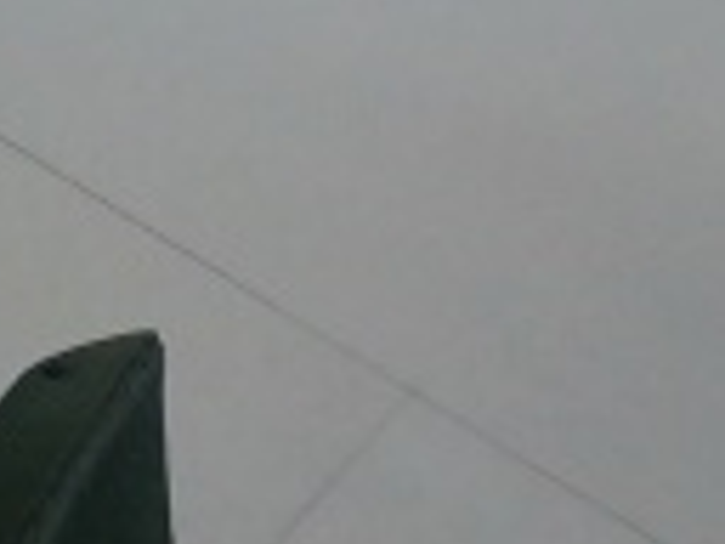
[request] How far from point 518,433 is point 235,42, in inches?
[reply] Approx. 3.9 in
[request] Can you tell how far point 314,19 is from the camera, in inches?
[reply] Approx. 9.1 in
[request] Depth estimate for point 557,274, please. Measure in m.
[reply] Approx. 0.189 m
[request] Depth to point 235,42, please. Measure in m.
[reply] Approx. 0.231 m
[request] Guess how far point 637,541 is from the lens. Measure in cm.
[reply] Approx. 16.0 cm
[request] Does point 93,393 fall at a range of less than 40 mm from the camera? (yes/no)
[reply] No
